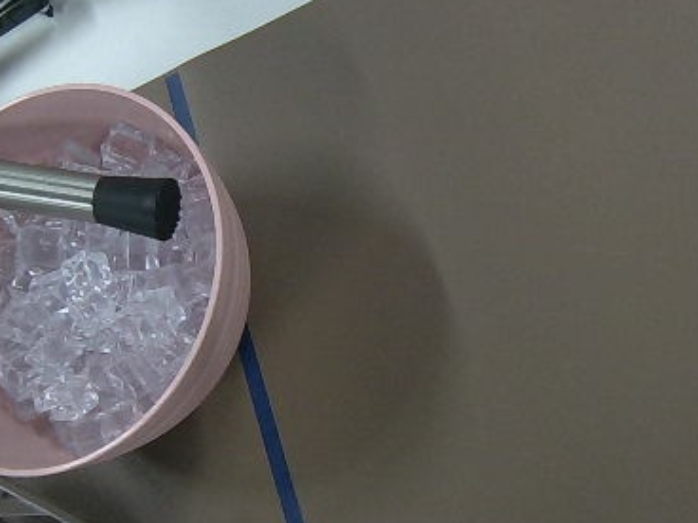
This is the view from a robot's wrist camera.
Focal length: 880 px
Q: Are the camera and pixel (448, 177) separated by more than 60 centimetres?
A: no
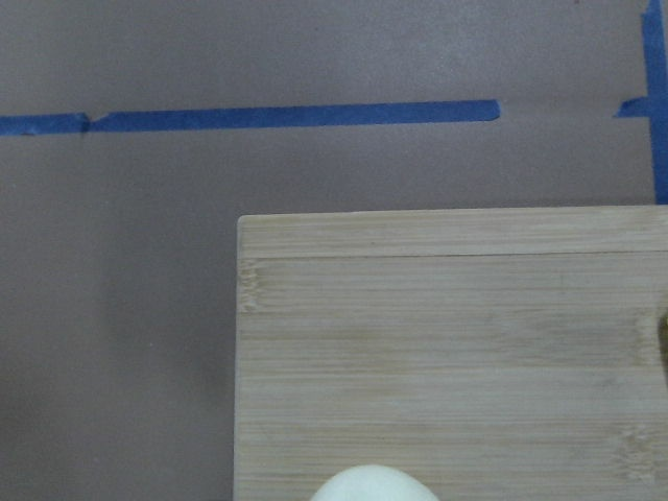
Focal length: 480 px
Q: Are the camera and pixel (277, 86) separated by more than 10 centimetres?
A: yes
